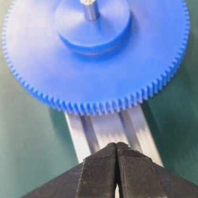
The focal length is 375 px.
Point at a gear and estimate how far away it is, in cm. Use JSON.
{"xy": [100, 63], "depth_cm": 28.4}
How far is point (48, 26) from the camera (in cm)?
29.9
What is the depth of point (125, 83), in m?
0.276
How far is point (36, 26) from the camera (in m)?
0.300
